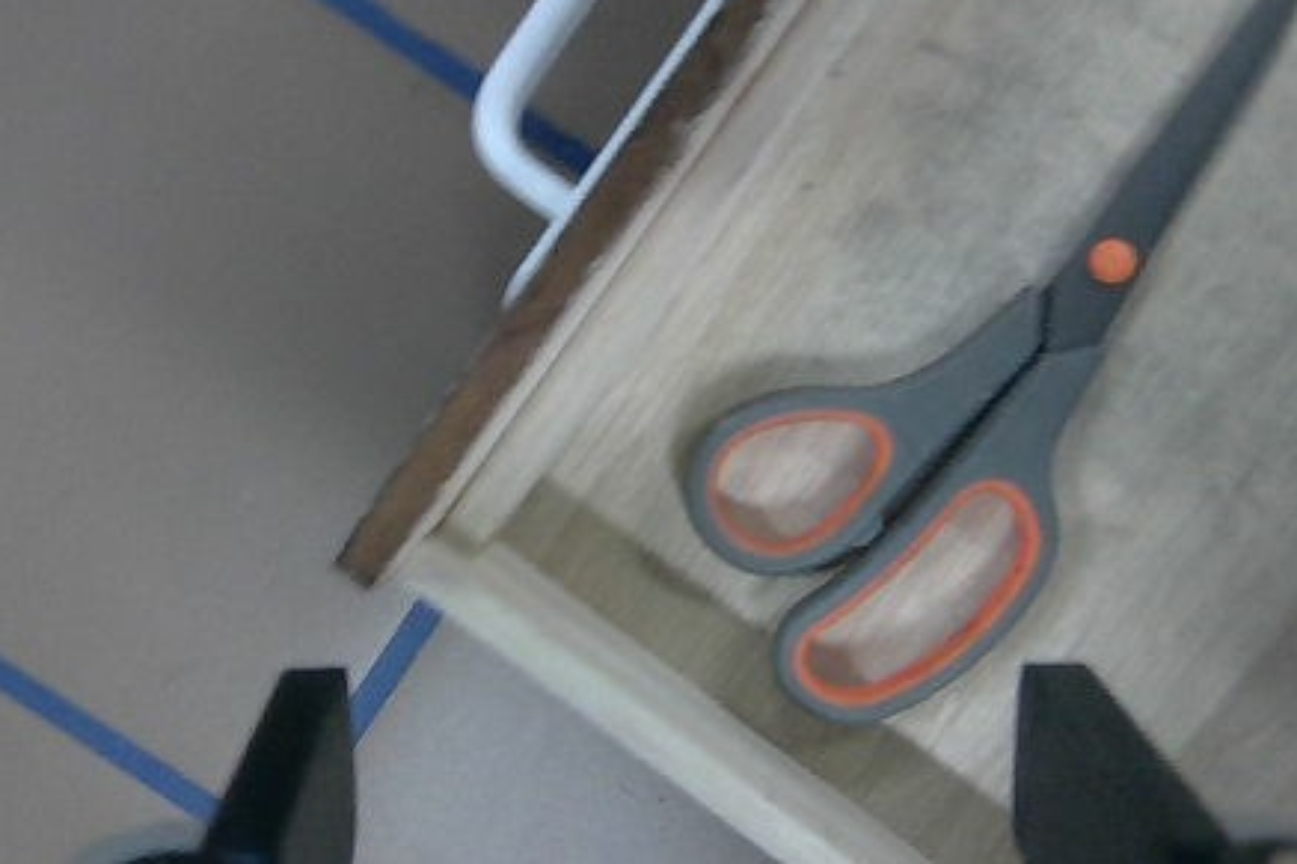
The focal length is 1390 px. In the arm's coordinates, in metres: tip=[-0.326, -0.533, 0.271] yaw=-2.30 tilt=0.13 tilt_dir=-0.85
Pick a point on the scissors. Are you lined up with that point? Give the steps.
Scissors: at (909, 482)
Where the gripper would land: (644, 480)
Gap right in the picture ~ 0.059 m
Gap up in the picture ~ 0.000 m
Picture right, in the arm's axes = (cos(yaw), sin(yaw)) = (cos(-2.30), sin(-2.30)) = (-0.666, -0.746)
Picture up, in the arm's axes = (-sin(yaw), cos(yaw)) = (0.746, -0.666)
Move = gap right * picture right + gap up * picture up = 0.059 * (-0.666, -0.746) + 0.000 * (0.746, -0.666) = (-0.039, -0.044) m
New position = tip + move = (-0.326, -0.533) + (-0.039, -0.044) = (-0.365, -0.577) m
Length of the move = sqrt((-0.039)**2 + (-0.044)**2) = 0.059 m
Lined up (within 0.02 m)? 0.059 >= 0.02, so no
